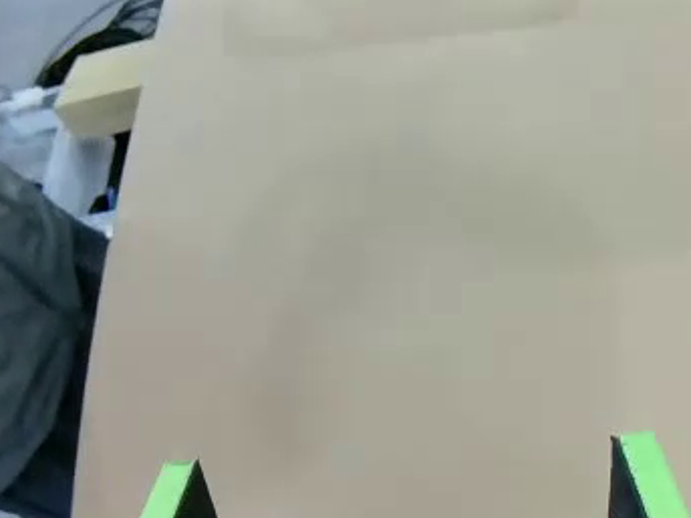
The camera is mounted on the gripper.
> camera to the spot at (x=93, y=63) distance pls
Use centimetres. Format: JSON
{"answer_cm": 173.5}
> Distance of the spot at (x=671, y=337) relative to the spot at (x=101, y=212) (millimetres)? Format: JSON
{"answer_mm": 1455}
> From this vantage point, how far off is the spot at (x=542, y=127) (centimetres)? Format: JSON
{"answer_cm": 55.3}
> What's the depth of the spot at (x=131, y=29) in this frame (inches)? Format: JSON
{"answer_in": 83.1}
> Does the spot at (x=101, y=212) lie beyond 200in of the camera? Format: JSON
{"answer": false}
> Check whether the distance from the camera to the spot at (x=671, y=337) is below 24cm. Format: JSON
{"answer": false}
